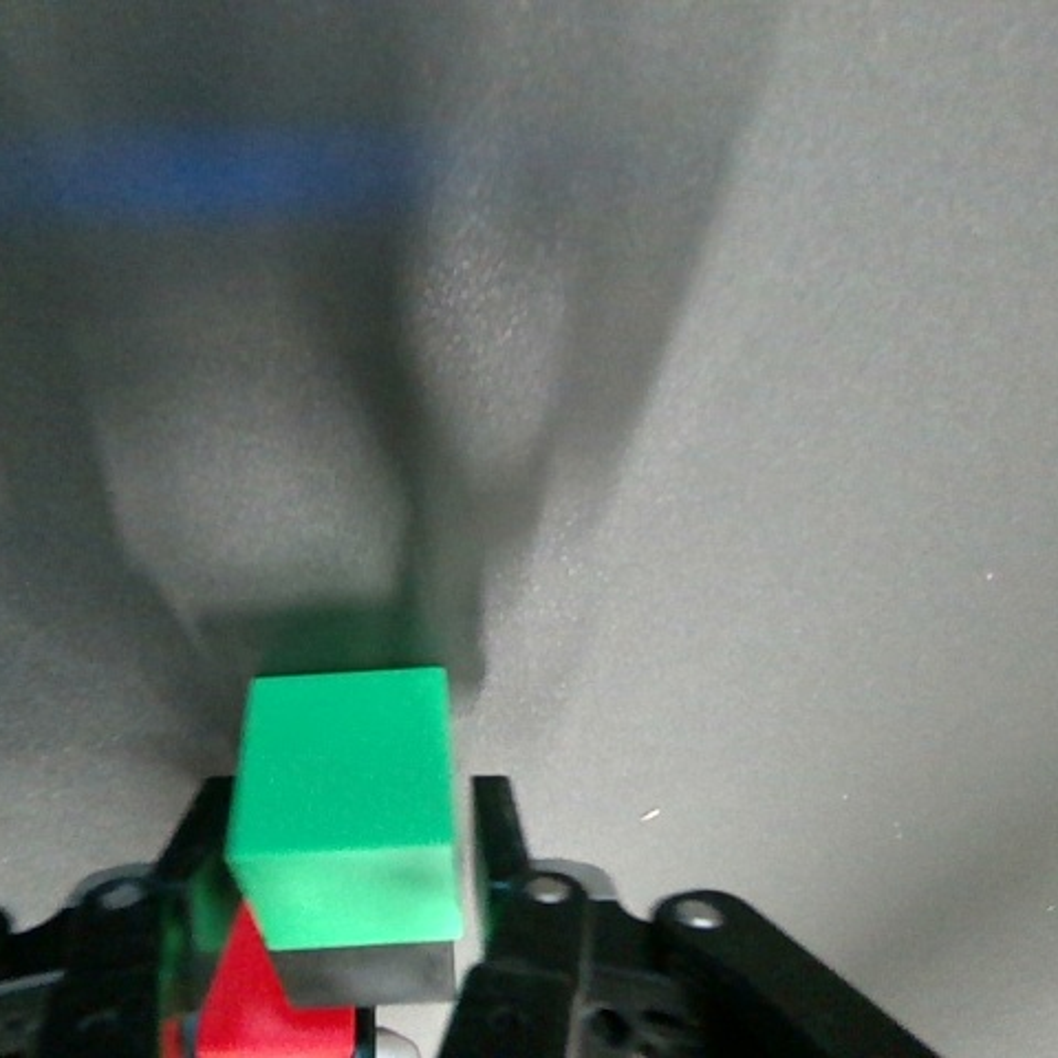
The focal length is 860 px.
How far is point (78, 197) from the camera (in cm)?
9.6
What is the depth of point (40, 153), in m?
0.093
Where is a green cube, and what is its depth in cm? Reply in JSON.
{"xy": [344, 847], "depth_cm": 12.1}
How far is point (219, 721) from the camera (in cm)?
16.6
